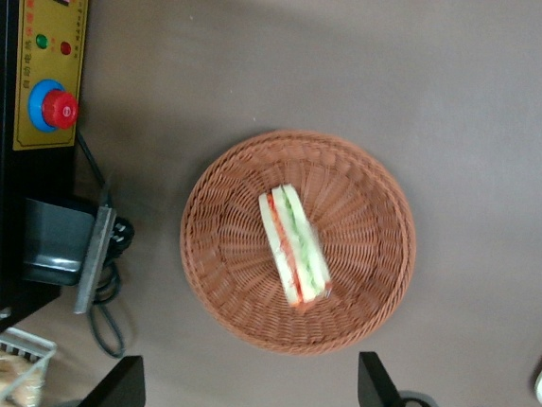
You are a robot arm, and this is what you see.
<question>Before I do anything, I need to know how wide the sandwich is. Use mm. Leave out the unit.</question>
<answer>53</answer>
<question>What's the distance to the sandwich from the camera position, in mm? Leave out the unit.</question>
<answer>413</answer>
